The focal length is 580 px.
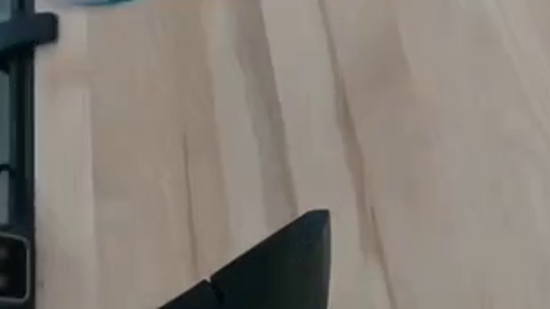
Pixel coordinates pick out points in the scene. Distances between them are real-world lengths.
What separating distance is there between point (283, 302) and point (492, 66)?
1.108 ft

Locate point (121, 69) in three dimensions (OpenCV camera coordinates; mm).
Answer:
(-112, -64, 459)

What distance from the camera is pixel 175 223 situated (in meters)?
0.403

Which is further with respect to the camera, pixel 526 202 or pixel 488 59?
pixel 488 59

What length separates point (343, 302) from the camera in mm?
352

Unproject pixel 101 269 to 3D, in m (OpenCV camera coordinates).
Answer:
(-0.111, 0.075, 0.409)

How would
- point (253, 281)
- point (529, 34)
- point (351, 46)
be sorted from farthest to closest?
1. point (351, 46)
2. point (529, 34)
3. point (253, 281)

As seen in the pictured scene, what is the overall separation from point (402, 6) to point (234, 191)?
0.177m

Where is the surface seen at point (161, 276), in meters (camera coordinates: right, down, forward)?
(-0.070, 0.079, 0.395)

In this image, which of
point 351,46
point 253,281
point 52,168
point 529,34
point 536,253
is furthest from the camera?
point 52,168

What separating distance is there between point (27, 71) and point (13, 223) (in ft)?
0.401

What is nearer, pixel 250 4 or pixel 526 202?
pixel 526 202

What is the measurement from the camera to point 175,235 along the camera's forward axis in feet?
1.315

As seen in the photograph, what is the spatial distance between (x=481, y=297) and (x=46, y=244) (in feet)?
0.958

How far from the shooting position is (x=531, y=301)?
318mm

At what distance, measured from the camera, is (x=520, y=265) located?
0.325 meters

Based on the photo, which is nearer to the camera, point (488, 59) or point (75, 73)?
point (488, 59)

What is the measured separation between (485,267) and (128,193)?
0.804ft

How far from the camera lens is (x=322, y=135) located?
1.285 feet

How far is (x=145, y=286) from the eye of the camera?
0.396 metres

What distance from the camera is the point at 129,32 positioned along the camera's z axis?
46.8 centimetres

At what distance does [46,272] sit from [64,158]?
0.266 ft

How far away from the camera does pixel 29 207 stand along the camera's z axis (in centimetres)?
44.1
